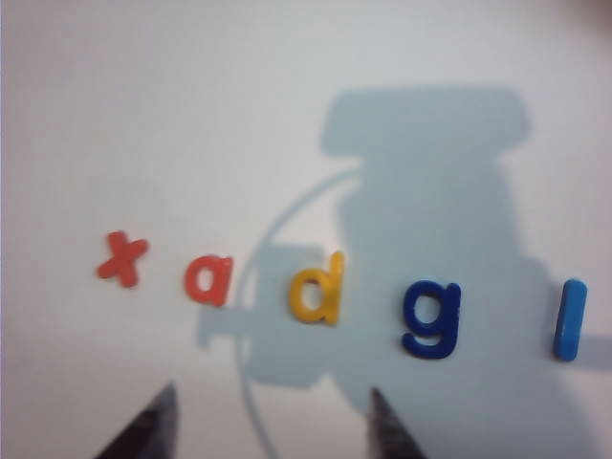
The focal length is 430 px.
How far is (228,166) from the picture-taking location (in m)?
0.209

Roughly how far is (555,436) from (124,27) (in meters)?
0.273

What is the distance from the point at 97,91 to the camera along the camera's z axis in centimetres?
22.3

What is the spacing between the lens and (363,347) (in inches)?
7.66

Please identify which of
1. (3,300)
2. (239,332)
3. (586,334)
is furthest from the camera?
(3,300)

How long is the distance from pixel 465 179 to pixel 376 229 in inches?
1.71

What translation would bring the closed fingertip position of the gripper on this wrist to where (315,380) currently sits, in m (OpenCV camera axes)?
(0.011, 0.032, 0.103)

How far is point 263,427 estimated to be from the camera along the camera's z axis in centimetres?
20.4

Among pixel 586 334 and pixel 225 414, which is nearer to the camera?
pixel 586 334

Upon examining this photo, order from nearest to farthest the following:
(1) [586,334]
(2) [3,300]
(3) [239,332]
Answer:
(1) [586,334], (3) [239,332], (2) [3,300]

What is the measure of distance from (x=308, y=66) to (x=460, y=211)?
0.312 feet

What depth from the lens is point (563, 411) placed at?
0.584 feet

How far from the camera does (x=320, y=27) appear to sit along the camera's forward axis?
0.201m

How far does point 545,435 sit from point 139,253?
0.198 meters

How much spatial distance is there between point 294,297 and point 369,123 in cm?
8.6

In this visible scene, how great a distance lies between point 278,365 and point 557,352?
11.8cm

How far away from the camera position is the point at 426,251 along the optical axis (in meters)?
0.189

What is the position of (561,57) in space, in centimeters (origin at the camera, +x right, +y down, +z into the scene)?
(10.3, -7.0, 18.0)

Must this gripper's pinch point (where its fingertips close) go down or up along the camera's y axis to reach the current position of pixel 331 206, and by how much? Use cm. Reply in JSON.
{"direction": "up", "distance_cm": 4.7}

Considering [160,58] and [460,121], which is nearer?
[460,121]

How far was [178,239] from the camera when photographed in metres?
0.213

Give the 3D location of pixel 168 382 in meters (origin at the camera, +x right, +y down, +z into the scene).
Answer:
(-0.070, 0.075, 0.214)

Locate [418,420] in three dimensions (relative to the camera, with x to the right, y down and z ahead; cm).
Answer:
(4.6, 8.3, 19.0)

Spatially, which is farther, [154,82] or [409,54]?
[154,82]

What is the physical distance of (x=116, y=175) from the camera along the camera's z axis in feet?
0.723

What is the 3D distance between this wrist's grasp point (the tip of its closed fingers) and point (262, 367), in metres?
0.113

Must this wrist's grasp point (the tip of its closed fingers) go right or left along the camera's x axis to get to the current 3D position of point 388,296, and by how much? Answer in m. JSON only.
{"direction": "right", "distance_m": 0.043}
